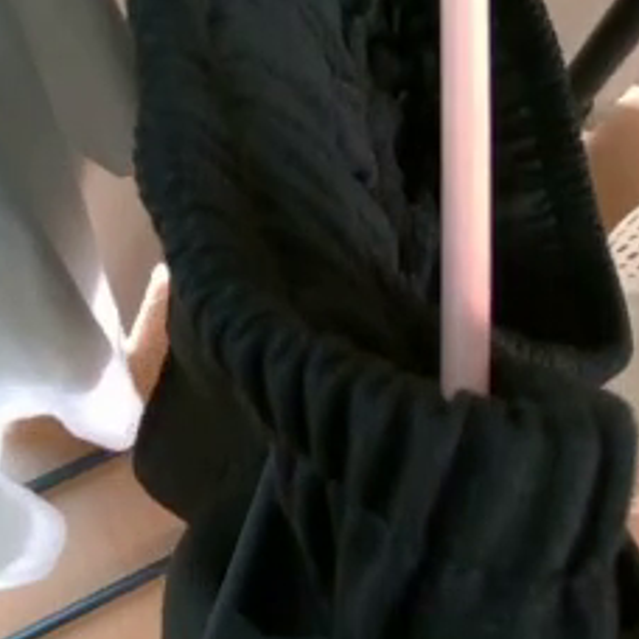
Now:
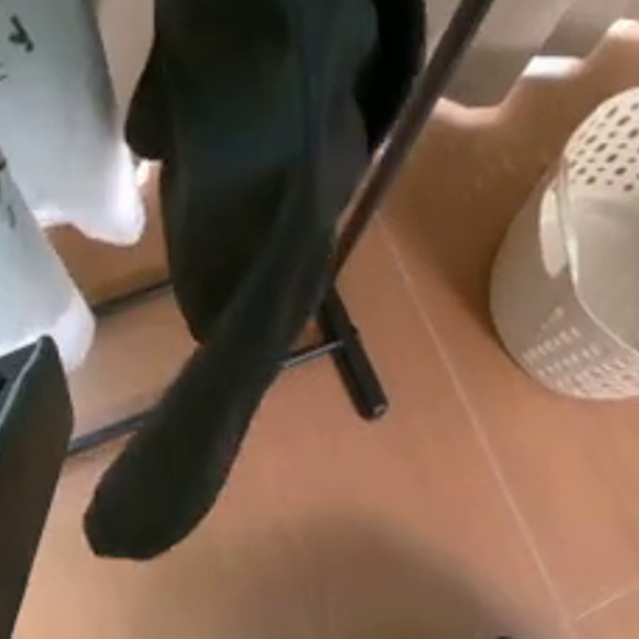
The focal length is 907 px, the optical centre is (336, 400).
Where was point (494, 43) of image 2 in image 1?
hidden
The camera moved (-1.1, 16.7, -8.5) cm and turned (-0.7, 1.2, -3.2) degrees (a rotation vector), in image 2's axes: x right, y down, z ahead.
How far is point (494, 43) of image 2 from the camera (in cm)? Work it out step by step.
Same point in image 1: hidden, so can't triangulate
Depth ≈ 119.6 cm
